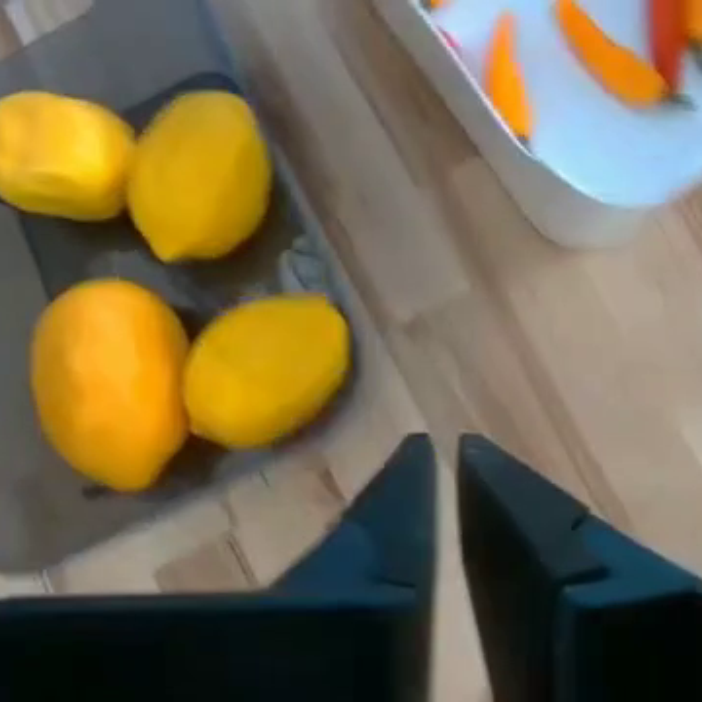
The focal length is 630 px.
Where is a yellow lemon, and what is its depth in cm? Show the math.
Pixel: (53, 143)
Endpoints: (41, 214), (62, 97)
Size in pixels = √((62 - 41)² + (214 - 97)²) = 119 px
True size ≈ 4.6 cm
Distance = focal length × true size / size in pixels = 630 × 4.6 / 119 = 24.4 cm
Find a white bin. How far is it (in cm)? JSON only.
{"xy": [615, 158], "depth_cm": 25.8}
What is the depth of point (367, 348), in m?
0.268
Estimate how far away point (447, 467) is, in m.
0.095
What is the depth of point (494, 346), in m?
0.262
